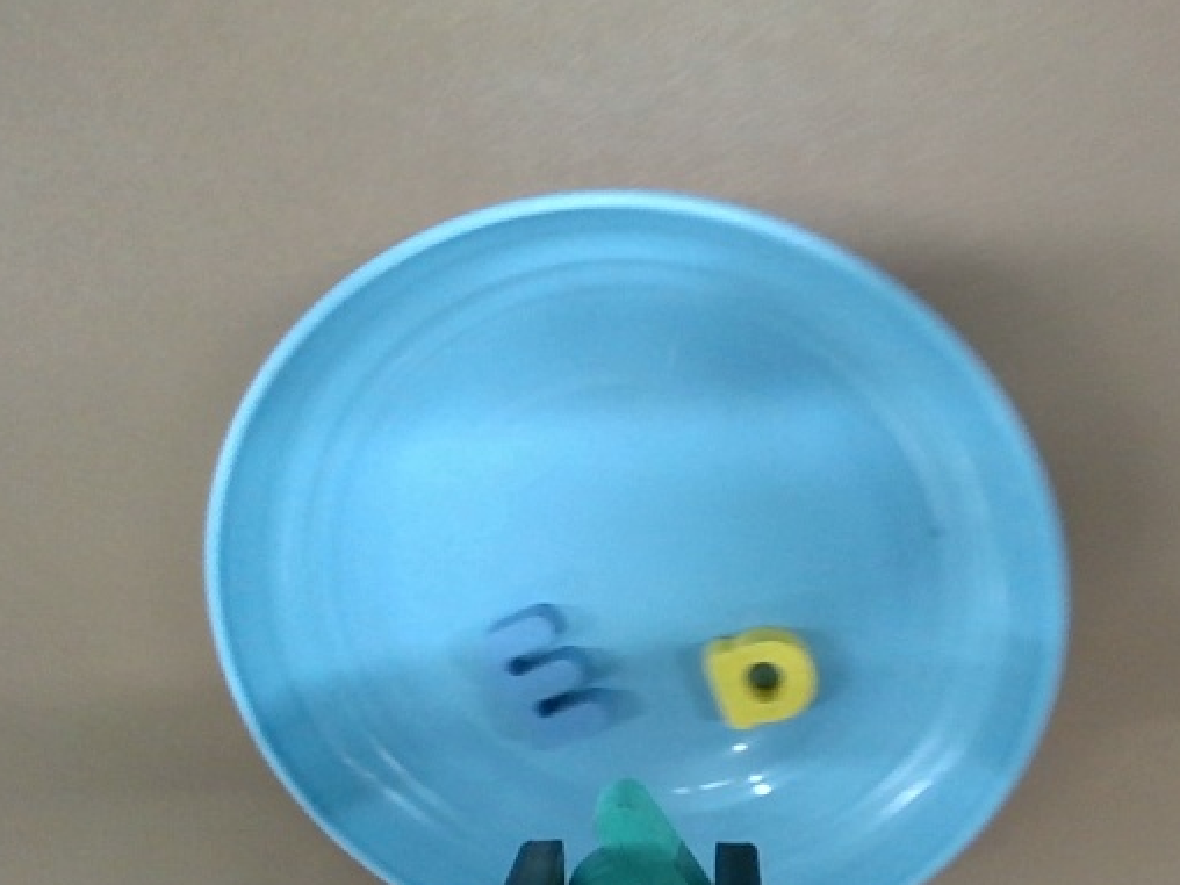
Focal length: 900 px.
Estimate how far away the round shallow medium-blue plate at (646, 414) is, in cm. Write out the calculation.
Physical size ≈ 19.1 cm
Edge pixels: (207, 548), (1064, 571)
Size in pixels = sqrt((1064 - 207)^2 + (571 - 548)^2) = 857 px
Distance = focal length * physical size / size in pixels = 900 * 19.1 / 857 = 20.1 cm
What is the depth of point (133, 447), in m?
0.222
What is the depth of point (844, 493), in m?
0.211
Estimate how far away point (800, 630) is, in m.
0.225
